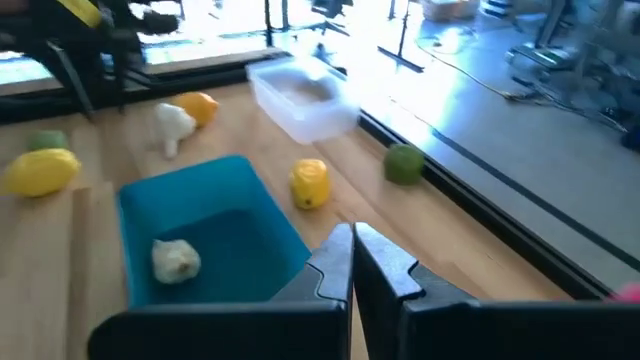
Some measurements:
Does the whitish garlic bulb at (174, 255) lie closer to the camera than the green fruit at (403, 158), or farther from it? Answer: closer
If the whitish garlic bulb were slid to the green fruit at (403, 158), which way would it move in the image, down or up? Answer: up
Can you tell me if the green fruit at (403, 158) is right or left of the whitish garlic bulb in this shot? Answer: right
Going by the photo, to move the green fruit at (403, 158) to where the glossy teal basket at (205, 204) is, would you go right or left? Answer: left
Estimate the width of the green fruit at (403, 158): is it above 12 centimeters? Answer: no
